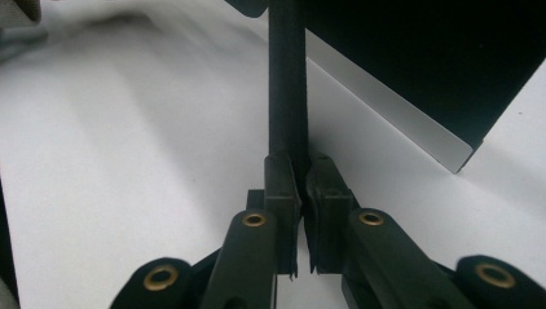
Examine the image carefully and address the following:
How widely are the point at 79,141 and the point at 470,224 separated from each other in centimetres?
21.6

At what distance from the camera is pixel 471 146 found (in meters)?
0.120

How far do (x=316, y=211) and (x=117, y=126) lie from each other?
151 mm

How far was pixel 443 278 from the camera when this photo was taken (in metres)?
0.051

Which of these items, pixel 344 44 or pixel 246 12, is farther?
pixel 246 12

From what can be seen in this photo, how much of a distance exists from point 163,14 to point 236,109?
137 mm

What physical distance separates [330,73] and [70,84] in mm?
185

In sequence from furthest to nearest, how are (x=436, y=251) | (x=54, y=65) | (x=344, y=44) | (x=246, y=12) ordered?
1. (x=54, y=65)
2. (x=246, y=12)
3. (x=344, y=44)
4. (x=436, y=251)

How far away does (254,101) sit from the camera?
0.178 meters

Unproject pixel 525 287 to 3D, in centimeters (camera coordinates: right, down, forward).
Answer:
(4.5, 2.4, 5.0)

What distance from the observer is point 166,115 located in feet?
0.581

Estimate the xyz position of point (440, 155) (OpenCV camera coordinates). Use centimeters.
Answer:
(8.4, 0.1, 14.0)

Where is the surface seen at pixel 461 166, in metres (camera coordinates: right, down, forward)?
(0.089, 0.005, 0.132)

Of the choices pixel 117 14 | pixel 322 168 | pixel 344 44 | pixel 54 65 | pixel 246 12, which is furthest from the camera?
pixel 117 14

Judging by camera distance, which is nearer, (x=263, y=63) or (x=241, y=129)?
(x=241, y=129)

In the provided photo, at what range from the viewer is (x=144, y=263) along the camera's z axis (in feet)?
0.418

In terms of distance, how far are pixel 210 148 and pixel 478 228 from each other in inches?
5.39

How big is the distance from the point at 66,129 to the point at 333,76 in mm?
174

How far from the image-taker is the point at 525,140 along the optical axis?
0.147 m

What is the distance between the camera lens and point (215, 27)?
0.743ft

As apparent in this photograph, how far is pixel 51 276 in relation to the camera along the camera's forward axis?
12.7 cm

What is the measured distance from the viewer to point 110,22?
0.243m
